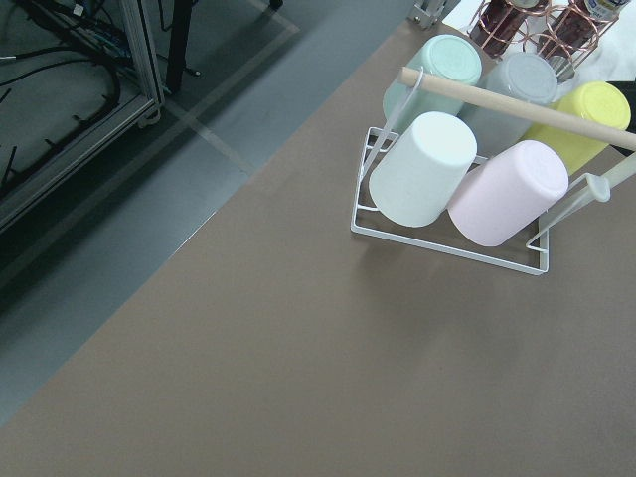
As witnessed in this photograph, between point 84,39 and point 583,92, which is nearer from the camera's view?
point 583,92

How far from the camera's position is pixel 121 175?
4.474 feet

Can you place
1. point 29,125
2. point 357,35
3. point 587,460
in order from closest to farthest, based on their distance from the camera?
1. point 587,460
2. point 29,125
3. point 357,35

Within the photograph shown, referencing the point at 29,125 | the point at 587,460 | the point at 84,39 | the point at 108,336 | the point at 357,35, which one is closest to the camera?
the point at 108,336

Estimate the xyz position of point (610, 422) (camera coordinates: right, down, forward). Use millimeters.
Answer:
(305, 190, 480)

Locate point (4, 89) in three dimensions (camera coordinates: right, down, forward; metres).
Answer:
(-0.836, -0.403, 1.223)

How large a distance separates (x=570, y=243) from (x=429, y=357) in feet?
0.77

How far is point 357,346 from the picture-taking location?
0.46 metres

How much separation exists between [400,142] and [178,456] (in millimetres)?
327

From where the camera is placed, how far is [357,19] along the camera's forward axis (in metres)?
1.74

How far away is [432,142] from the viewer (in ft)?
1.20

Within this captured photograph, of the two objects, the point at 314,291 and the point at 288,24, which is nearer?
the point at 314,291

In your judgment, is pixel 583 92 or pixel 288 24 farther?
pixel 288 24

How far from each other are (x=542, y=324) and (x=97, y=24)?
4.236ft

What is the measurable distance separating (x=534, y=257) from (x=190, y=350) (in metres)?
0.39

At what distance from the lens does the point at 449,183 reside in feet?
1.25

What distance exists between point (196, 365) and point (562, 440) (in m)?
0.37

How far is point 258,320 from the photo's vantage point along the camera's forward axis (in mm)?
449

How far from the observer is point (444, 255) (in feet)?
1.68

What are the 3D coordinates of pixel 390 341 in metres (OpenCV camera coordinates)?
(0.072, 0.101, 0.467)

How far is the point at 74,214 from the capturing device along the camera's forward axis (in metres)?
1.30

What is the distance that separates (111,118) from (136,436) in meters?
1.10

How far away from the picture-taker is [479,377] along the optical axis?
0.47 meters
